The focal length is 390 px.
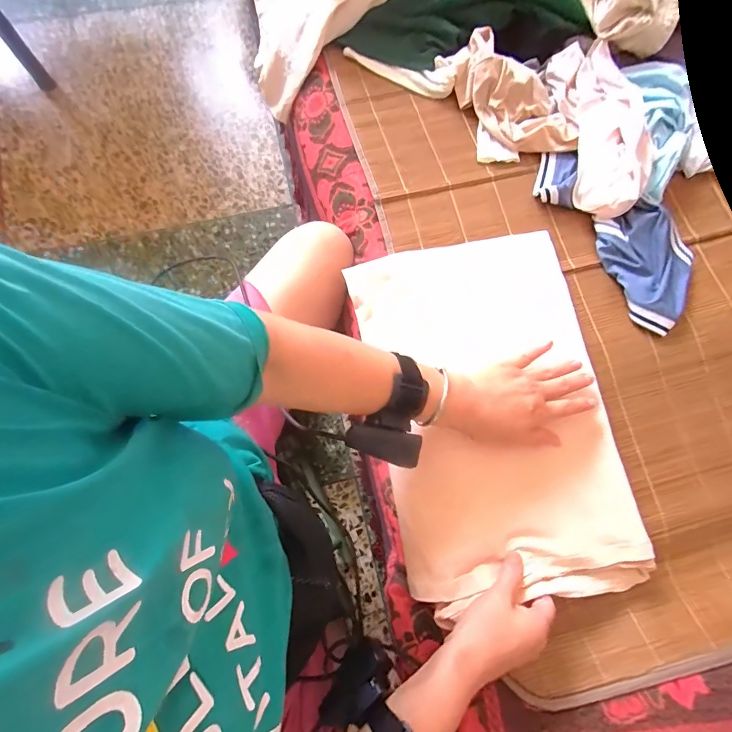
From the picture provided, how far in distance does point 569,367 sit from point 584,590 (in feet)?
0.805

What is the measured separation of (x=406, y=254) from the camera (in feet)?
1.649

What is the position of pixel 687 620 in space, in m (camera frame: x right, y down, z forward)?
(0.369, 0.292, 0.448)

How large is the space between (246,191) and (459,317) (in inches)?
29.98

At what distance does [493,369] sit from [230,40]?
1.170 metres

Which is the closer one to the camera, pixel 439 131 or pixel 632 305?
pixel 632 305

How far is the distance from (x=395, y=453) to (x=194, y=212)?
87.8 centimetres

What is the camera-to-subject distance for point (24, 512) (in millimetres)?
138

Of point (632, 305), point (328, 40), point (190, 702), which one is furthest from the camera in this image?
point (328, 40)

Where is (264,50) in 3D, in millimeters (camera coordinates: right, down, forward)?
(-157, -490, 606)

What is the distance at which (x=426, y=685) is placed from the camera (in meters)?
0.331

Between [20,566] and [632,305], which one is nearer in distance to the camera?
[20,566]

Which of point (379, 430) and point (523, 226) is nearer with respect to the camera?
point (379, 430)

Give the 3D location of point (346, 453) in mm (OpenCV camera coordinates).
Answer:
(-43, 197, 875)

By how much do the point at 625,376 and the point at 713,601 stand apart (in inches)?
10.82

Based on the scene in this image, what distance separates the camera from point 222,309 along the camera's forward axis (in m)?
0.268

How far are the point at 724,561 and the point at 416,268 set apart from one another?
0.520 meters

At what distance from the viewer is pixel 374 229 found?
52.6 cm

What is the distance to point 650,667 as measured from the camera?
426 millimetres

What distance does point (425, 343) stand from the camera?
0.471 metres

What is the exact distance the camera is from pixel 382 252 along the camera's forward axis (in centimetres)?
51.9

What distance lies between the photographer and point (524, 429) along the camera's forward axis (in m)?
0.413

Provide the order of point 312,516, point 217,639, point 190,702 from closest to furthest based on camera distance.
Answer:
point 190,702
point 217,639
point 312,516
